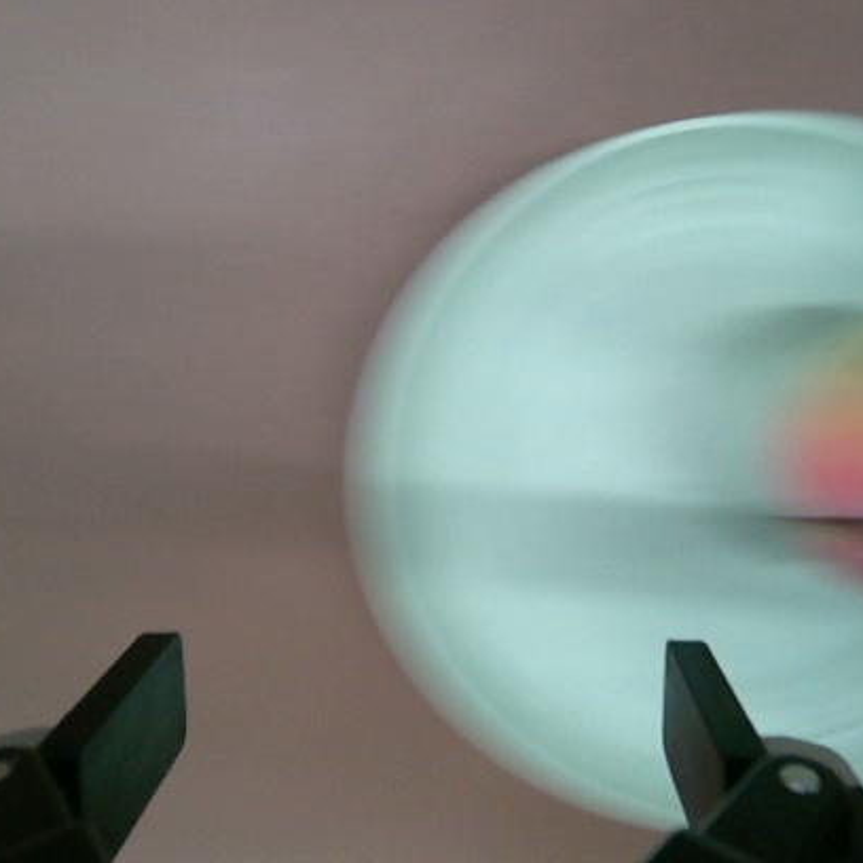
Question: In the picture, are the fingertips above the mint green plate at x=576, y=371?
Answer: no

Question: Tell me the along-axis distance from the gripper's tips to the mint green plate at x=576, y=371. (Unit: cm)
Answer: 9.4cm

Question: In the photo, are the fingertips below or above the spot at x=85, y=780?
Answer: above

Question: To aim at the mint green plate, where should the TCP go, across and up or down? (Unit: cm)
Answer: right: 4.0cm, then up: 4.5cm

